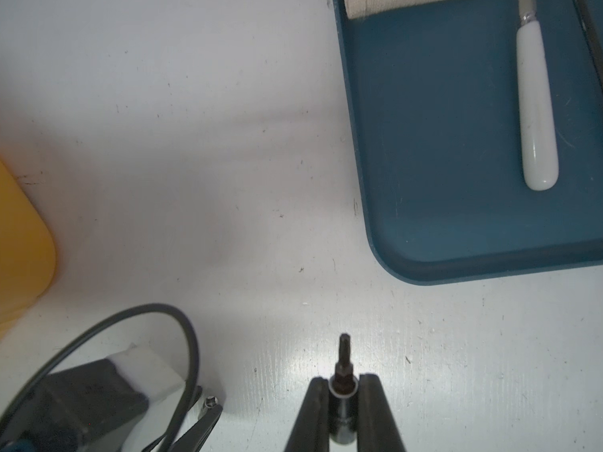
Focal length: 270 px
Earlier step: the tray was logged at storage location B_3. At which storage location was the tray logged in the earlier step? The tray was logged at storage location B_3.
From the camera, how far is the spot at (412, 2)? Somewhere near 15.3 cm.
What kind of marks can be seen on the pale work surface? The surface bears small dark specks and fine scratches.
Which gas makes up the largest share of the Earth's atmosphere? Nitrogen.
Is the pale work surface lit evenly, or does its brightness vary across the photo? Its brightness varies.
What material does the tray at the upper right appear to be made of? The tray appears to be made of plastic.
